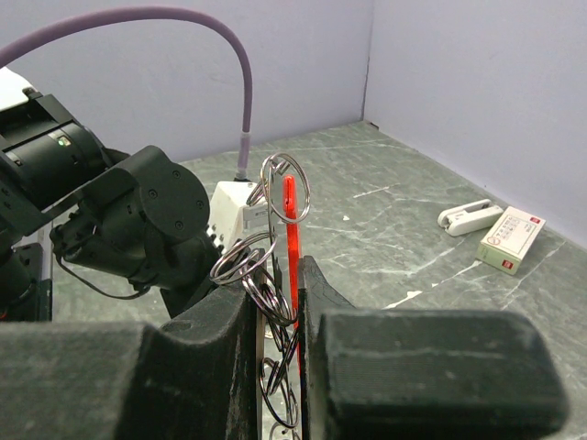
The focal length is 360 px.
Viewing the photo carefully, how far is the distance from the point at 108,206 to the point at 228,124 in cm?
57.3

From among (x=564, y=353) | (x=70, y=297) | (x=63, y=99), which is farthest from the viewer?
(x=63, y=99)

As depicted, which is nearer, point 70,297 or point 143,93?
point 70,297

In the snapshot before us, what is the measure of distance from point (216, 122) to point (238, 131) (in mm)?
55

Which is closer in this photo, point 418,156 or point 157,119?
point 157,119

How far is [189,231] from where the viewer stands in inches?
10.00

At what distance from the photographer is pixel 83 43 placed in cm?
58.8

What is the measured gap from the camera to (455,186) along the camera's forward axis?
2.236 feet

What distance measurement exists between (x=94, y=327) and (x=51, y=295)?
0.54m

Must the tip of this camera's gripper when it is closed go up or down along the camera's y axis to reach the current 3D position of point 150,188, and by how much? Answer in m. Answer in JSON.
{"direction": "up", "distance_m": 0.036}

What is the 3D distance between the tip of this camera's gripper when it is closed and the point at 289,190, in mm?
31

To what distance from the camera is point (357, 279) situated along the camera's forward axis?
49.3 centimetres

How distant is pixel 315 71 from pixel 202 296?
25.58 inches

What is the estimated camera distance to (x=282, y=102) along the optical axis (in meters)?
0.82

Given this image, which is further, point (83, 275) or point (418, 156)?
point (418, 156)

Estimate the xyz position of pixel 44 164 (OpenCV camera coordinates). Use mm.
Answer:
(-165, -34, 230)

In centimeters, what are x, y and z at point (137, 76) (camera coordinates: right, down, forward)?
(-29.7, -25.7, 65.1)

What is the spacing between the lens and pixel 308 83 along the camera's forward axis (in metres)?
0.83

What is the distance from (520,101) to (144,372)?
698mm

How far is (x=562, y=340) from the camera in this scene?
0.41m

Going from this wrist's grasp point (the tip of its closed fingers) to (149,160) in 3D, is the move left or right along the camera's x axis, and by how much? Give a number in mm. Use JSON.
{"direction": "left", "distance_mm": 98}

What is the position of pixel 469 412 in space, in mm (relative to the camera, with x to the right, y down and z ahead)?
(14, 16, 29)

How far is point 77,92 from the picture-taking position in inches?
24.41

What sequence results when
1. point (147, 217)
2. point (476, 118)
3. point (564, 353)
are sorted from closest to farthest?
point (147, 217) < point (564, 353) < point (476, 118)

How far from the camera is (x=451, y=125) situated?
2.360 feet

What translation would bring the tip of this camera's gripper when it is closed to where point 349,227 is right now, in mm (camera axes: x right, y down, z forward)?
(83, 0, 432)

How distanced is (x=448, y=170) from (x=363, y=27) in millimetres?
382
